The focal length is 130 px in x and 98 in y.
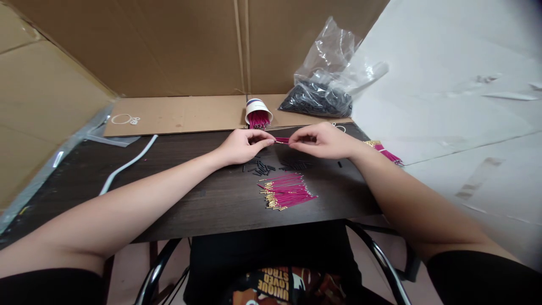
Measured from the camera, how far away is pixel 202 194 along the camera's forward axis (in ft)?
0.897

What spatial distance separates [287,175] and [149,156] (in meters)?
0.335

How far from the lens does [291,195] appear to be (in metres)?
0.279

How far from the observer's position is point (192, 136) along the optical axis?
366mm

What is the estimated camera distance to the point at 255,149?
0.286 meters

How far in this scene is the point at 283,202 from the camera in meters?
0.270

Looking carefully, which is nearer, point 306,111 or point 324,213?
point 324,213

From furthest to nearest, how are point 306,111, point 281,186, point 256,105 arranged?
point 306,111 → point 256,105 → point 281,186

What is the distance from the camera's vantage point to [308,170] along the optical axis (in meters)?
0.321

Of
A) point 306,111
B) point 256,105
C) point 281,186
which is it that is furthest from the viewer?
point 306,111

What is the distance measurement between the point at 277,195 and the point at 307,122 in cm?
30.3

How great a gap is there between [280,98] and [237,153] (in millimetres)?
348

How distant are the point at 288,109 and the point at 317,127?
0.211 meters

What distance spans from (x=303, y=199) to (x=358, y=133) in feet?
1.122

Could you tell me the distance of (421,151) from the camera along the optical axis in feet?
1.002

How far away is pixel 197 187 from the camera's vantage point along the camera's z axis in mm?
281

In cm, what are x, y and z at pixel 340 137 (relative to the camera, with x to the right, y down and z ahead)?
(13.6, -3.7, 24.4)

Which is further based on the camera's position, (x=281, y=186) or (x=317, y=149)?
(x=281, y=186)

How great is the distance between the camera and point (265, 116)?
387 millimetres

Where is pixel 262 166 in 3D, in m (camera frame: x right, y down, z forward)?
(-0.008, 0.041, 0.321)

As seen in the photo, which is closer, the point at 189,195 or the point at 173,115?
the point at 189,195

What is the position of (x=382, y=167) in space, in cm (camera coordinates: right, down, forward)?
(20.2, 3.1, 23.2)

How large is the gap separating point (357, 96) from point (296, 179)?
1.236 feet
